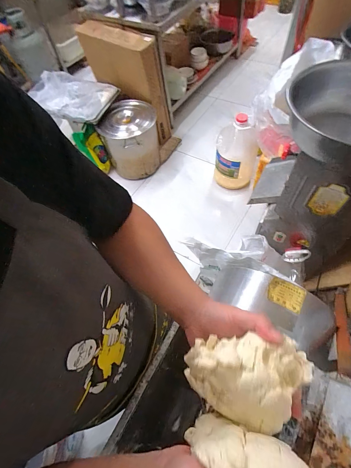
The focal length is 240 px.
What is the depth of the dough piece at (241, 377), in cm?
27.5
